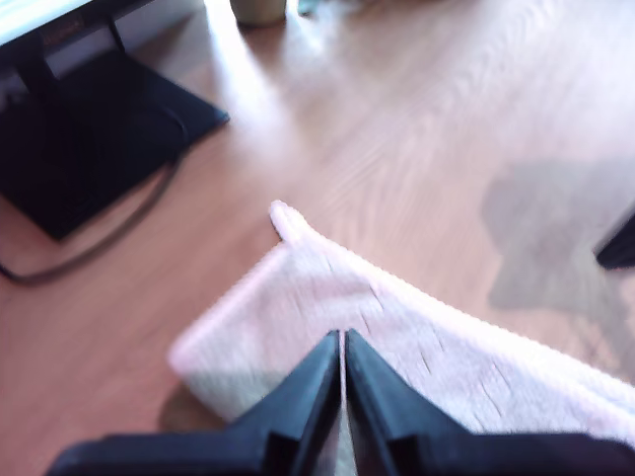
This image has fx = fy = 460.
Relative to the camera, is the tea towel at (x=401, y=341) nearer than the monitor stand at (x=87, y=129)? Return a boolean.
True
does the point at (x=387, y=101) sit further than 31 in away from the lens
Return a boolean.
False
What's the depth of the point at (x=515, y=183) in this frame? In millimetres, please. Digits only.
366
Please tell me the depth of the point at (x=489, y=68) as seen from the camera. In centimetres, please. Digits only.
45.7
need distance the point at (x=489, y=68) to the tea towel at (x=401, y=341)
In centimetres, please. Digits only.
31.1
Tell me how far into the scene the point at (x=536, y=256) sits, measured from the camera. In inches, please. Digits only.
12.8
